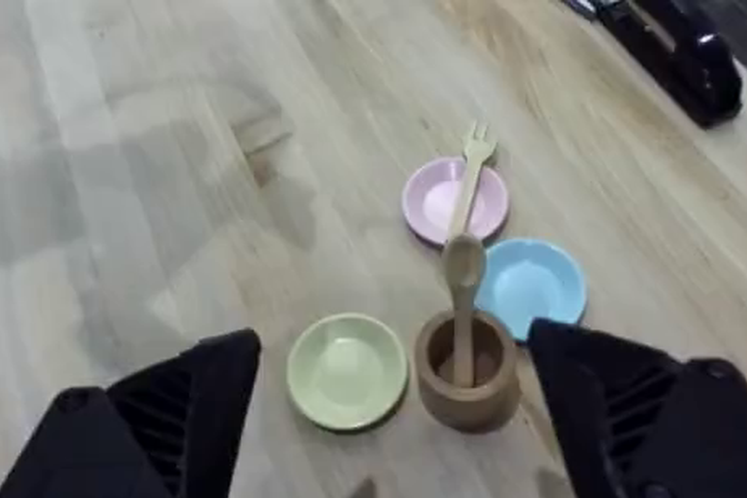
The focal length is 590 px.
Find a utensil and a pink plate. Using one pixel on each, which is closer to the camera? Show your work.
Utensil: pixel (464, 257), depth ≈ 32.5 cm
Pink plate: pixel (435, 183), depth ≈ 45.5 cm
Depths: 32.5 < 45.5
Closer: utensil
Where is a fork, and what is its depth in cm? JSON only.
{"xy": [482, 146], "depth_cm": 45.3}
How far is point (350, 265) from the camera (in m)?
0.435
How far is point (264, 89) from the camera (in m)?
0.525
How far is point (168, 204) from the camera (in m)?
0.475
